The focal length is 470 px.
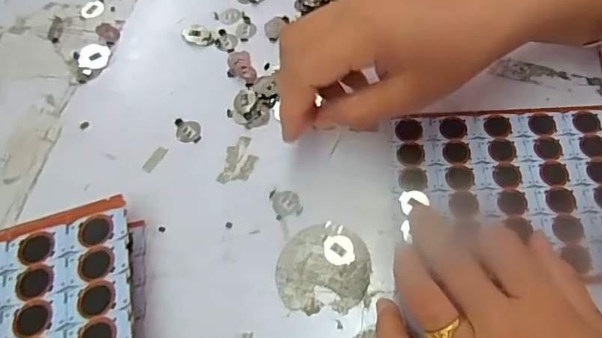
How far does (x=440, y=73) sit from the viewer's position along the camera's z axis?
24.0 centimetres

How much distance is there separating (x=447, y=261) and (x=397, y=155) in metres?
0.08

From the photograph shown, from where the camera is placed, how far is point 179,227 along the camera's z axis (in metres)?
0.31

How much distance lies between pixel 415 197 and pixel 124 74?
9.16 inches

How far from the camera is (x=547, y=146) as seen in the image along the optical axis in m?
0.29

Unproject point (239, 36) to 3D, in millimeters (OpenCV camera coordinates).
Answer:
(-45, -104, 372)

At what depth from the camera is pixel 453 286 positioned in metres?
0.23

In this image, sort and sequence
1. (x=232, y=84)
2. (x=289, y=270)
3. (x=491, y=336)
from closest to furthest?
(x=491, y=336) → (x=289, y=270) → (x=232, y=84)

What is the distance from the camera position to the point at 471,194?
285 millimetres

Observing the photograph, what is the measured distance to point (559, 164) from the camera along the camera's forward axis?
0.28m

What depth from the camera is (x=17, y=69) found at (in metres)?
0.39

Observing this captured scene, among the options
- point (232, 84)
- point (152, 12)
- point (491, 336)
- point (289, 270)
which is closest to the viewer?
point (491, 336)

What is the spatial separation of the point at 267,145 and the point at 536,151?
17.9cm

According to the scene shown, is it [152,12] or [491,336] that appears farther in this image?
[152,12]

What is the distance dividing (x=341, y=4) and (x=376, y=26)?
0.02m

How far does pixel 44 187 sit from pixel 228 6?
18.3 cm

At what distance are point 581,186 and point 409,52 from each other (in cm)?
14.3

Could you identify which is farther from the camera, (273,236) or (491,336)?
(273,236)

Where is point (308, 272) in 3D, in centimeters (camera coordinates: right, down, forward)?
(0.7, 5.9, 28.5)

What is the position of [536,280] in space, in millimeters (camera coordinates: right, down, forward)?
(111, 52, 212)

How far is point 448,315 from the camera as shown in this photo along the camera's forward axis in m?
0.21

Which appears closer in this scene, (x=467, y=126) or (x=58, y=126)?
(x=467, y=126)

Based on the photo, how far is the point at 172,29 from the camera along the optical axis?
381mm
